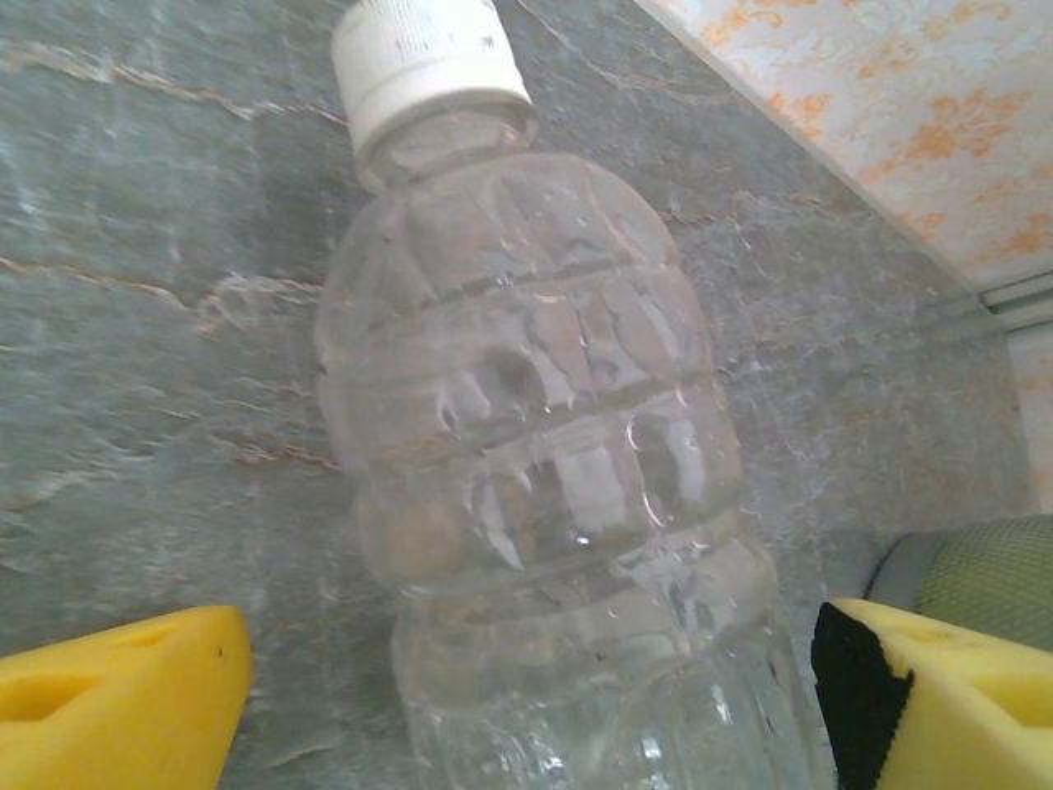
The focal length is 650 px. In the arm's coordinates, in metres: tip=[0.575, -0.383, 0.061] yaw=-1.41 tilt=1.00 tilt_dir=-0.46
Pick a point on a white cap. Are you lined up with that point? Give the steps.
White cap: pixel (428, 63)
Going straight down, the gripper lands at: (526, 636)
Offset right in the image ≈ -0.026 m
Offset up in the image ≈ 0.081 m
Image right, in the arm's axes = (cos(yaw), sin(yaw)) = (cos(-1.41), sin(-1.41)) = (0.160, -0.987)
Image up, in the arm's axes = (-sin(yaw), cos(yaw)) = (0.987, 0.160)
Move = offset right × image right + offset up × image up = -0.026 × (0.160, -0.987) + 0.081 × (0.987, 0.160) = (0.076, 0.039) m
Target = tip + move = (0.575, -0.383) + (0.076, 0.039) = (0.651, -0.344) m
Length of the move = √(0.076² + 0.039²) = 0.085 m
Lined up (within 0.02 m)? 0.085 ≥ 0.02, so no
